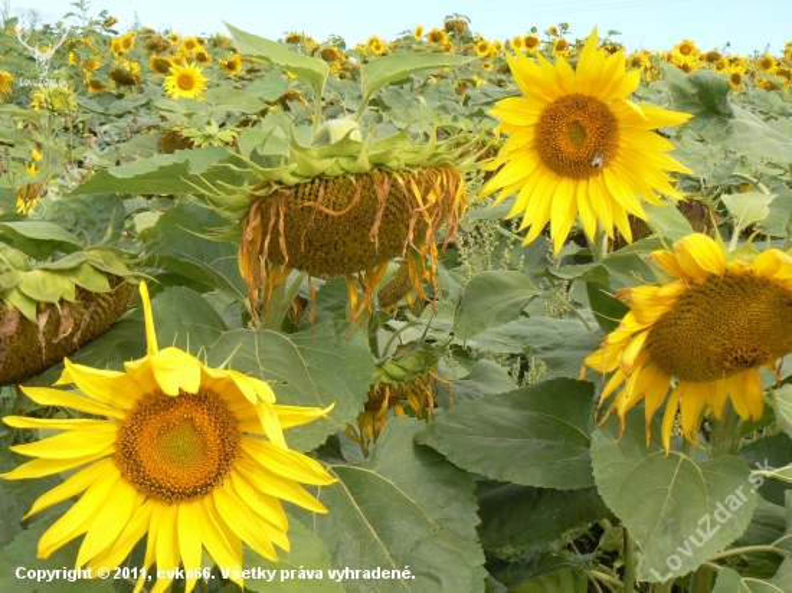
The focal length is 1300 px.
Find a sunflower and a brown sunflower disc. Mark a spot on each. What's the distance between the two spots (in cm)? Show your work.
Sunflower: at (581, 144), depth: about 140.5 cm
Brown sunflower disc: at (344, 222), depth: about 110.5 cm
Difference across the image: about 26.4 cm
Depth difference = 140.5 - 110.5 = 30.0 cm
Straight-line distance = sqrt(difference across the image^2 + depth difference^2) = sqrt(26.4^2 + 30.0^2) = 40.0 cm
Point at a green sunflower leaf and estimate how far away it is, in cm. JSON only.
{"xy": [522, 435], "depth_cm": 130.9}
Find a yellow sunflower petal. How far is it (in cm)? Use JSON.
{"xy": [71, 402], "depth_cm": 99.9}
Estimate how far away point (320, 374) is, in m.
1.150
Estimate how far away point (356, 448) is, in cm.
147.0
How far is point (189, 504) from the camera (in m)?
1.041
